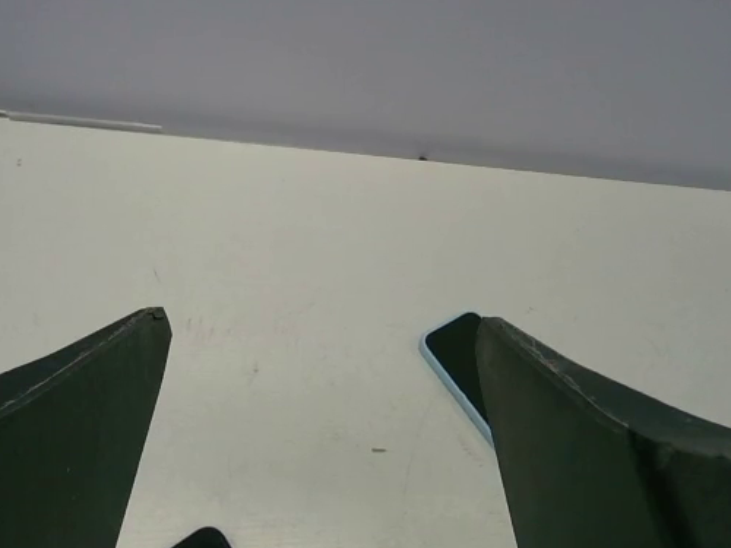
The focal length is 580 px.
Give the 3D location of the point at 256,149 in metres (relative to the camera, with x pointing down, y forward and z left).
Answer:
(-0.145, 0.664, 0.128)

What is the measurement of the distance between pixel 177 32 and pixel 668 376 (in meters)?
0.60

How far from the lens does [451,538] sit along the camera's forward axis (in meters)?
0.45

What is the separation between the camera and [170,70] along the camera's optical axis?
594 millimetres

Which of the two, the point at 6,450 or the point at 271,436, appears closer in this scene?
the point at 6,450

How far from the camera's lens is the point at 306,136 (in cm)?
68.3

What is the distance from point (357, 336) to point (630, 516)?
0.47 m

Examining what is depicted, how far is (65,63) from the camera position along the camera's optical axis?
57.8cm

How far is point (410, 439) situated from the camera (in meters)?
0.49

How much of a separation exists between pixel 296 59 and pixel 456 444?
1.355ft

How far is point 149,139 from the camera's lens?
639 millimetres

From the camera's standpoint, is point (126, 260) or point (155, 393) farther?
point (126, 260)

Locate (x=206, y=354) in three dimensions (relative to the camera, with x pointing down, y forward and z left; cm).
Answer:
(7.0, 50.0, 13.9)

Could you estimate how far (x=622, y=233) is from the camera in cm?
70.3

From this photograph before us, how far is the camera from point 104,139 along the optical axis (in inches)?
24.61

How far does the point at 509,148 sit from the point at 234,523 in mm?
531

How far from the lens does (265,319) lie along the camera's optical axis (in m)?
0.53

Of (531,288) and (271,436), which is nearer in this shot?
(271,436)

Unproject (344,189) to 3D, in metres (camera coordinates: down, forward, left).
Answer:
(-0.096, 0.652, 0.025)

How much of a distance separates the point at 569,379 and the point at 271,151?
606 millimetres

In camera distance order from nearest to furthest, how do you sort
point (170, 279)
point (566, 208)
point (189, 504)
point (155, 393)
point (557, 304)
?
point (155, 393) < point (189, 504) < point (170, 279) < point (557, 304) < point (566, 208)

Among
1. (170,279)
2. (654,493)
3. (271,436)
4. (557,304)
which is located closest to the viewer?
(654,493)

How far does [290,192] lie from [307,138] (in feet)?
0.29
